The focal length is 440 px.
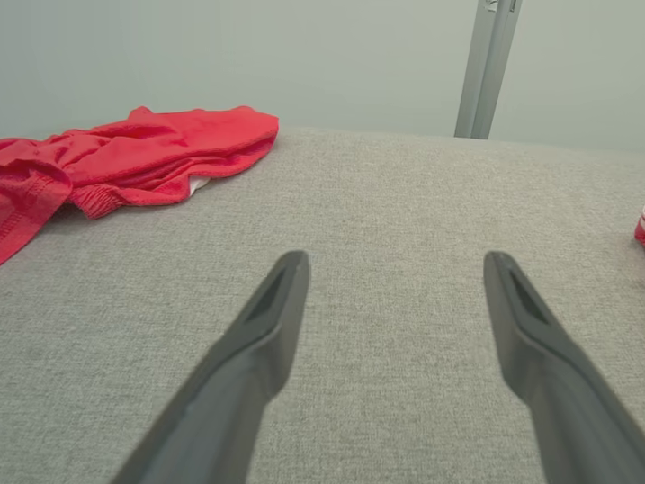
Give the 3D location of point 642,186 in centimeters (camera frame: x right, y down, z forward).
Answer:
(29.9, -5.2, 37.3)

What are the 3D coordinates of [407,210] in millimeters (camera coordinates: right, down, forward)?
(64, -24, 324)

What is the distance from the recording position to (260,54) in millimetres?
730

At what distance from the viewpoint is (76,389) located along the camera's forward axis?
21.1 cm

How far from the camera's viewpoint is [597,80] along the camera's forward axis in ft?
2.32

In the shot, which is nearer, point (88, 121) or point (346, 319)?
point (346, 319)

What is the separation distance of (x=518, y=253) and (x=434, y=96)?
0.54 meters

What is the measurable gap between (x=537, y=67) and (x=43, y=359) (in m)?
0.78

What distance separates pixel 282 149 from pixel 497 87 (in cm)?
50.5

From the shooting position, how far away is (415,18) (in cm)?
67.7

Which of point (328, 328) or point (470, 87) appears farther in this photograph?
point (470, 87)

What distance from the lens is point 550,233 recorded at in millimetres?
299

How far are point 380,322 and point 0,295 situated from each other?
207mm

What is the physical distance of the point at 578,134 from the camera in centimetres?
76.5

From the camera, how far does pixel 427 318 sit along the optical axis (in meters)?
0.24

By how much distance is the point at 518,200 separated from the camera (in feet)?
1.11

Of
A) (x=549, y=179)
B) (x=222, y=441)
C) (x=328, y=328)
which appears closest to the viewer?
(x=222, y=441)

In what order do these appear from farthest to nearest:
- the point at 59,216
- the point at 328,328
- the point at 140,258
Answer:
the point at 59,216, the point at 140,258, the point at 328,328

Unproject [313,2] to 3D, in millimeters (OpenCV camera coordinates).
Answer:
(-13, -369, 678)

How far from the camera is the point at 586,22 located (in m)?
0.66

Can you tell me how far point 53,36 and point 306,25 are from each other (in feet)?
1.33

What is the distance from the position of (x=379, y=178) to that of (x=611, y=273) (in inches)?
7.43

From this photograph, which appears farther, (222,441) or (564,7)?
(564,7)
